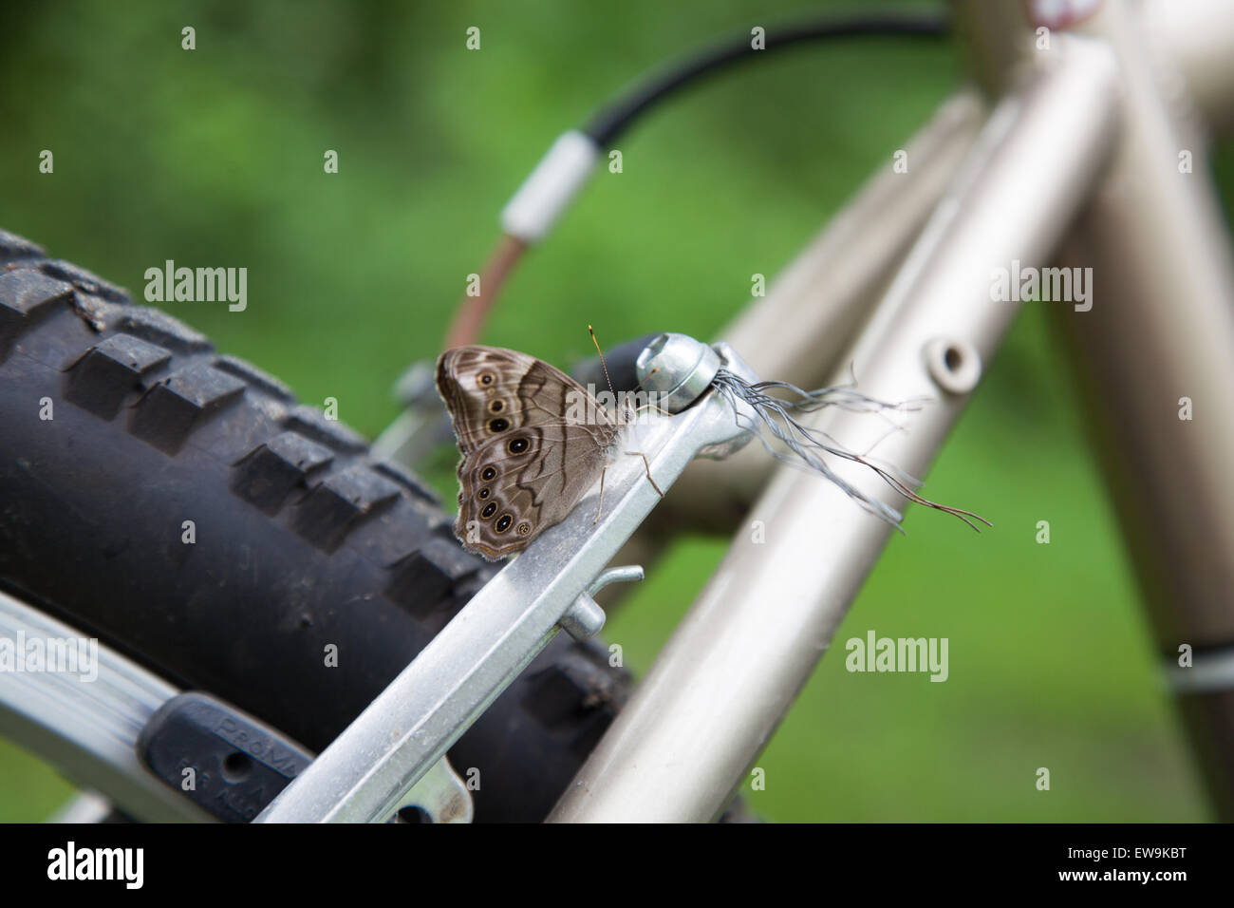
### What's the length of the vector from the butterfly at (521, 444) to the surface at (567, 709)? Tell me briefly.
Around 6.5 cm, point to point.

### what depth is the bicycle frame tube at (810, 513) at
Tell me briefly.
Approximately 31.8 cm.

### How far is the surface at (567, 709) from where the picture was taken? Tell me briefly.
I'd estimate 32.5 cm.

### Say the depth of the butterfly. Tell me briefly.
Roughly 28.2 cm from the viewpoint.

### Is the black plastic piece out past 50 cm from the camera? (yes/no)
No

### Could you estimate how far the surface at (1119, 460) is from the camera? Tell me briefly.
About 39.6 cm.

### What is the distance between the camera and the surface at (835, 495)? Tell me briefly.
I'd estimate 31.9 cm.

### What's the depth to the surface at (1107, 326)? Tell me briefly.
Somewhere near 39.2 cm.

